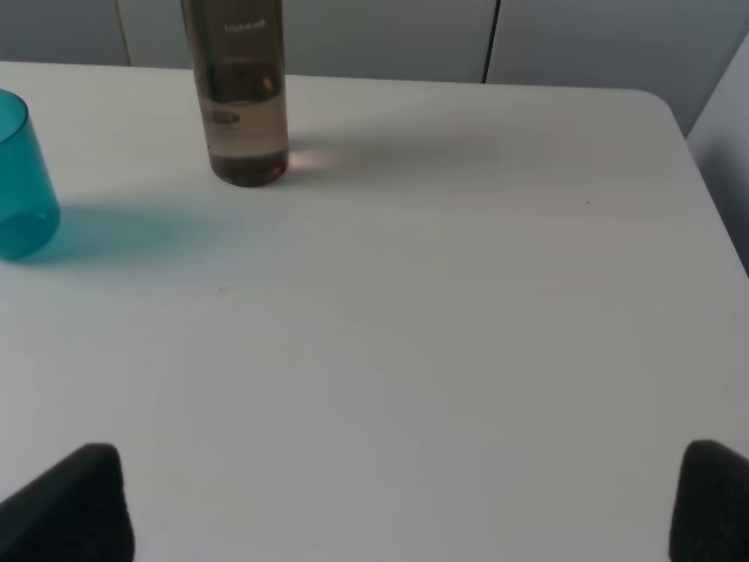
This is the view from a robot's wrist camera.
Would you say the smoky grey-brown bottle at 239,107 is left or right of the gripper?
Should be left.
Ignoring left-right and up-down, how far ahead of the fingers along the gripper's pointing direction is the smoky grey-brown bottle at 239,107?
Looks like 42.0 cm.
